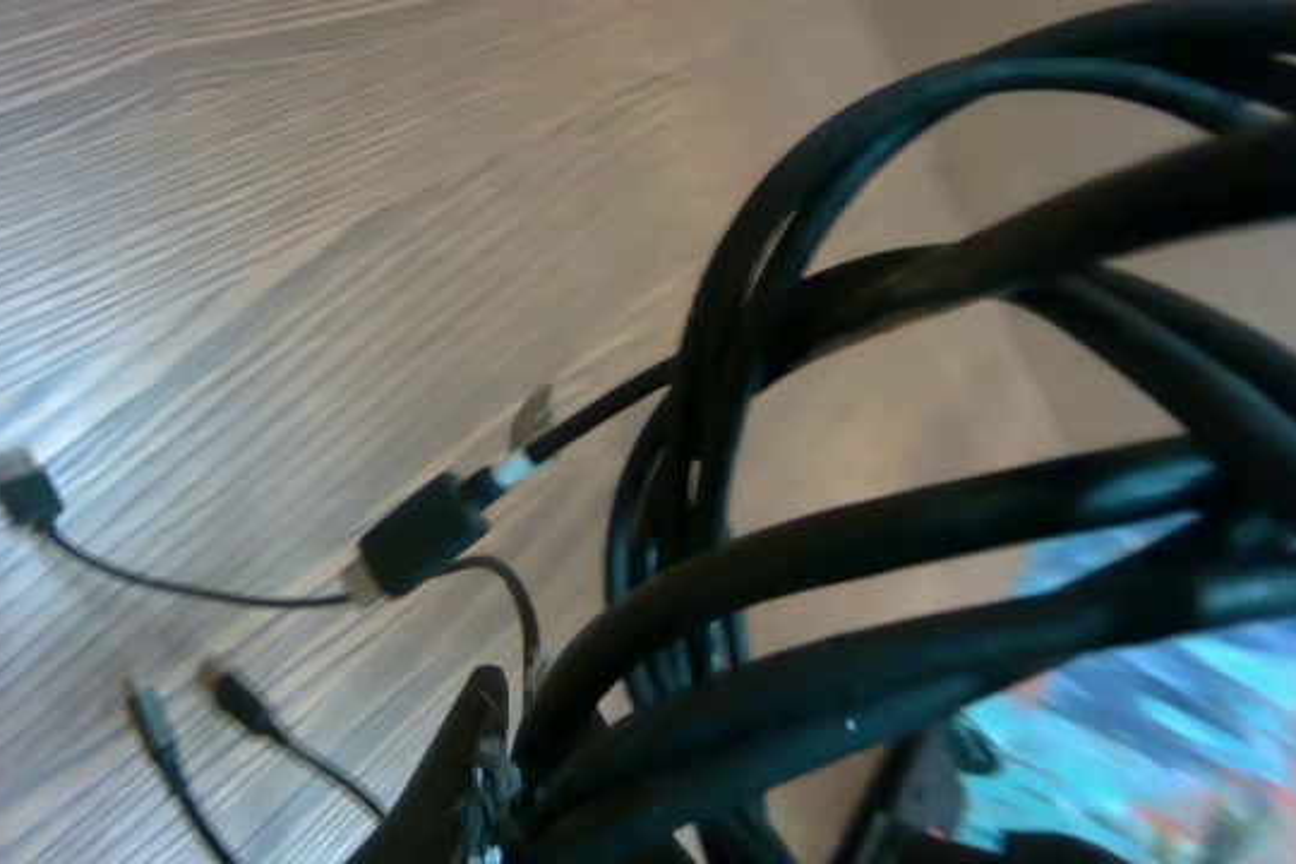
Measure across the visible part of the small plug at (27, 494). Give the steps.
Real span ~ 3.2 cm
Opposite edges: (6, 451), (44, 528)
Apparent span = sqrt((44 - 6)**2 + (528 - 451)**2) = 86 px
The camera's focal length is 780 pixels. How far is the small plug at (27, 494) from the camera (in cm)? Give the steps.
Depth = focal length * real span / apparent span = 780 * 3.2 / 86 = 29.0 cm
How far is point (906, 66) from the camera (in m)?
0.737
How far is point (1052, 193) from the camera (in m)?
0.721
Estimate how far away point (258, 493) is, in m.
0.335
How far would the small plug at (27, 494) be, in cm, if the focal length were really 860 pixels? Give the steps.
Depth = focal length * real span / apparent span = 860 * 3.2 / 86 = 32.0 cm
